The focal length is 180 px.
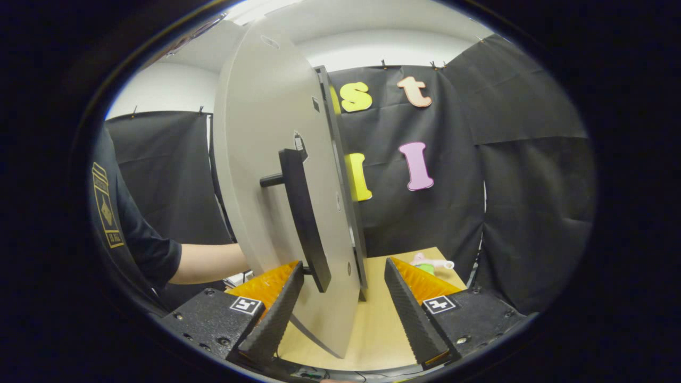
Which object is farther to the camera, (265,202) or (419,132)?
(419,132)

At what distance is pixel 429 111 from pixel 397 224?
1.730ft

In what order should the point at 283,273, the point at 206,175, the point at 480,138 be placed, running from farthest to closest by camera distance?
the point at 206,175 → the point at 480,138 → the point at 283,273

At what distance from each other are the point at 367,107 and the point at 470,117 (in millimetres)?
440

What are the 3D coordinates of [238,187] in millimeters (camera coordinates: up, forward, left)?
(6, 93, 65)

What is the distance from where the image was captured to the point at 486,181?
1.664ft

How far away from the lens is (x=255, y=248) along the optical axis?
0.320ft

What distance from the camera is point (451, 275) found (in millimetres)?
345

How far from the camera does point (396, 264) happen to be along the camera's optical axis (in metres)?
0.122

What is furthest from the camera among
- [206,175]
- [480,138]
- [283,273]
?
[206,175]

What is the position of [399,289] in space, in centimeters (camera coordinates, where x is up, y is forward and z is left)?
(-7.0, 9.2, -3.8)

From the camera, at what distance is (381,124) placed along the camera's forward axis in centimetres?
59.9

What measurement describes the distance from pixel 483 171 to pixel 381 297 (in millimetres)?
643

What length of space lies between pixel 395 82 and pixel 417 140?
308 millimetres

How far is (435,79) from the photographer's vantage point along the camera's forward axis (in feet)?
1.595

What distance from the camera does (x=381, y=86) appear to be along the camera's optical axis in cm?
56.6

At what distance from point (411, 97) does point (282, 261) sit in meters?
0.728

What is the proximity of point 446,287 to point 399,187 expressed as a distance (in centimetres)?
56.1

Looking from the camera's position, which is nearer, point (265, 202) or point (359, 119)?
point (265, 202)

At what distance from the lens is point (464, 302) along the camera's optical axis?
0.053m

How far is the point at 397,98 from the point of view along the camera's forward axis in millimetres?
558

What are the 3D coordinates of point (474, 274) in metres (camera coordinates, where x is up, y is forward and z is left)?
(-0.464, 0.590, -0.683)
